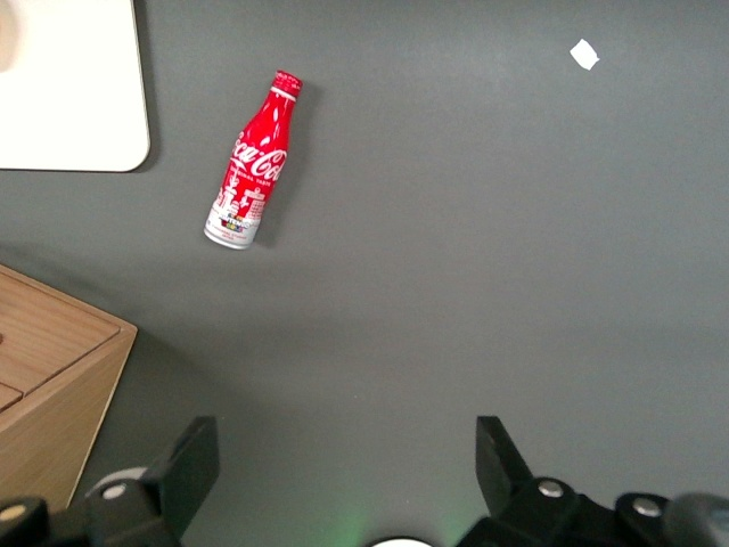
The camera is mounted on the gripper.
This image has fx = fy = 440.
Q: Nearer to camera: the tray at (115, 137), or pixel (203, 479)?
A: Pixel (203, 479)
Q: How far back from pixel (360, 210) is pixel (567, 464) along the optical axis, in m?
A: 0.093 m
Q: Pick the farther one: pixel (79, 365) or pixel (175, 313).
A: Pixel (175, 313)
Q: Where along the depth axis is pixel (617, 494), counting from the camera, in m?
A: 0.608 m
Q: Report the depth value at pixel (195, 497). Answer in m.
A: 0.123 m
Q: Please estimate how far pixel (195, 497) lies from the tray at (115, 137). Answer in m.
A: 0.476 m
Q: In the actual world, pixel (360, 210) is how far from pixel (175, 313), in m?
A: 0.262 m
